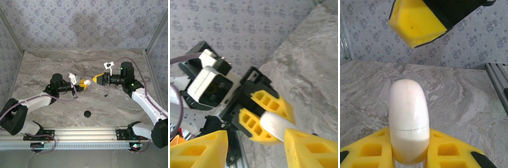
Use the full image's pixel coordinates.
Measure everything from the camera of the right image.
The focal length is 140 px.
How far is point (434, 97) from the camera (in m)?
0.451
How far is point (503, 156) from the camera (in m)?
0.284
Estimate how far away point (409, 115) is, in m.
0.063
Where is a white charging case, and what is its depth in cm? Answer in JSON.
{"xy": [409, 124], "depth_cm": 6.1}
